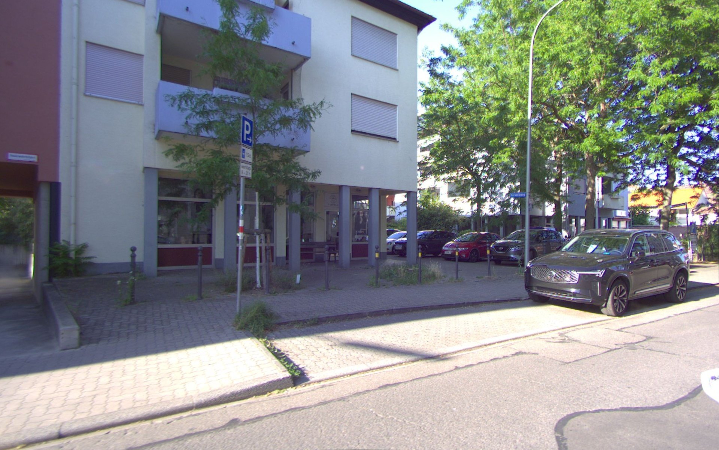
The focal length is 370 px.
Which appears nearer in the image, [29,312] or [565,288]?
[565,288]

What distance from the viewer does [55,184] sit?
31.0ft

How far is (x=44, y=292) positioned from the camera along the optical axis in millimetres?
8398

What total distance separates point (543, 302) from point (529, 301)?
0.38 meters

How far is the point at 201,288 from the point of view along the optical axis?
9.03 meters

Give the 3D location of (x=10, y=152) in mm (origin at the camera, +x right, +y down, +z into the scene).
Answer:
(-8613, -1779, 9019)

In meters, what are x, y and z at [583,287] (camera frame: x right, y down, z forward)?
(4.53, 1.17, 7.54)

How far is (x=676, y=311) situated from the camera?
7.71 m

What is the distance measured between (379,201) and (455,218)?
19319 millimetres

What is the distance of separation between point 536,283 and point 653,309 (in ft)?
8.93

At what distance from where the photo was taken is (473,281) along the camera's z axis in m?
11.1

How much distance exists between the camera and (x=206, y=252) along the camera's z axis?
466 inches

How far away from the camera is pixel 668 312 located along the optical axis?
25.5 ft

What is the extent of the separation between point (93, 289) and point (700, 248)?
32.8 meters

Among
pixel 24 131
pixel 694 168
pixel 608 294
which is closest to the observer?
pixel 608 294

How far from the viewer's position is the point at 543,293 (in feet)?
26.7

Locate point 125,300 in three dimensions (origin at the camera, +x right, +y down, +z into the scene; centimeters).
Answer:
(-446, 132, 696)

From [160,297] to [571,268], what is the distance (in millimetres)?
8692

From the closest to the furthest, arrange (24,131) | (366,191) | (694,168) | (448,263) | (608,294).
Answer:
(608,294)
(24,131)
(366,191)
(448,263)
(694,168)

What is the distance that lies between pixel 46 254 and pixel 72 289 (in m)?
1.69

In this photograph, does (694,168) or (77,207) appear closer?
(77,207)

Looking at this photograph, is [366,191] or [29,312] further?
[366,191]

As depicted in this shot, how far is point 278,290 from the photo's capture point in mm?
8776
